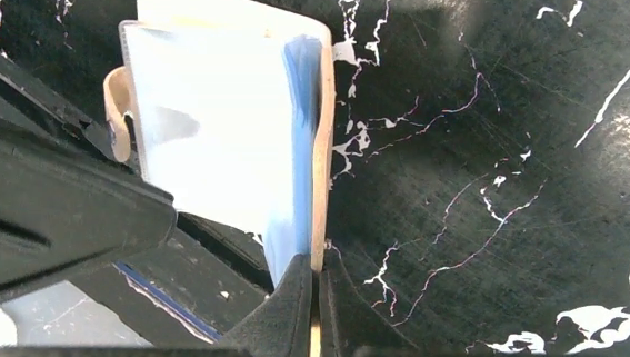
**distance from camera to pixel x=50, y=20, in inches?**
8.8 inches

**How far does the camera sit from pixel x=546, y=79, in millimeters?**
150 millimeters

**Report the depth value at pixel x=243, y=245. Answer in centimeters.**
26.0 centimeters

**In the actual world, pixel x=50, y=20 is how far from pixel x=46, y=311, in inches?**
10.2 inches

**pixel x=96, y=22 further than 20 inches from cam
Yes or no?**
no

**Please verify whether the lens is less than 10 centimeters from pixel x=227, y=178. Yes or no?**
no

